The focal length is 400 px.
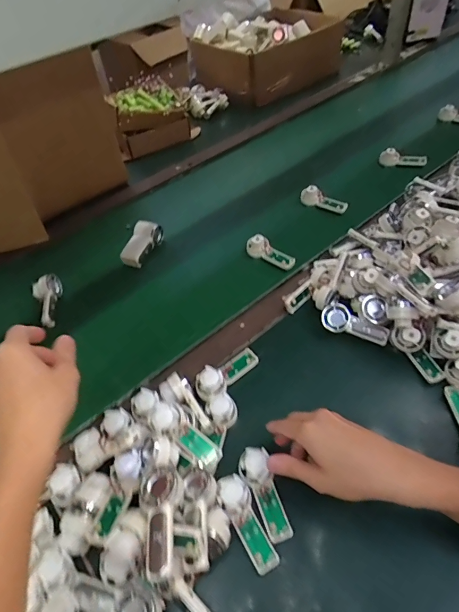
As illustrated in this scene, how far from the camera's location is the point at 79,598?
1.242 feet

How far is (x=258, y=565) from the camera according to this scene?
39.4cm

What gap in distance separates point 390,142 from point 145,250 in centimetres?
85.2

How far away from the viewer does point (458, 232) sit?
0.539 metres

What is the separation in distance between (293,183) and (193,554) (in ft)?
2.132

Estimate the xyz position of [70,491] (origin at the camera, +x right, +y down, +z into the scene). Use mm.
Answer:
(-174, 204, 437)

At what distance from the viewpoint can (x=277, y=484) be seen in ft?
1.451

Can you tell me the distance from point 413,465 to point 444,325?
21.2 cm

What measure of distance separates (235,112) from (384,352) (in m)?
0.835

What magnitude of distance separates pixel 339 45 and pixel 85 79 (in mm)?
914

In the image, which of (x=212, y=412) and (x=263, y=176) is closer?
(x=212, y=412)

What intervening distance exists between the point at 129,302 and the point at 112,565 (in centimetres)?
43.8

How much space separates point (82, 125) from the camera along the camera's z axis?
0.775 metres

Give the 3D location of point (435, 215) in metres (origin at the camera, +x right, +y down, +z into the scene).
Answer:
(0.317, -0.140, 0.613)

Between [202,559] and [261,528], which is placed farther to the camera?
[261,528]

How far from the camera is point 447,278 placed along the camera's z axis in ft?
1.800

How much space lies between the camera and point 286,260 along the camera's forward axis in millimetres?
676

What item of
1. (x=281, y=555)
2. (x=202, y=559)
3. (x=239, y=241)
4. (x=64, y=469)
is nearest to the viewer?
(x=202, y=559)

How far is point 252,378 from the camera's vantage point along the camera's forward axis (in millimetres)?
541

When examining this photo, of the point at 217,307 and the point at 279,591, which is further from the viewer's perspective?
the point at 217,307

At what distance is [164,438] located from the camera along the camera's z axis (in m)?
0.433

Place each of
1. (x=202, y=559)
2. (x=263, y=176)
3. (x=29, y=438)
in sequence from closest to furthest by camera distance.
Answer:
(x=29, y=438) < (x=202, y=559) < (x=263, y=176)

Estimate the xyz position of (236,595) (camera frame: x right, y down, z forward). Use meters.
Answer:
(0.007, 0.282, 0.387)
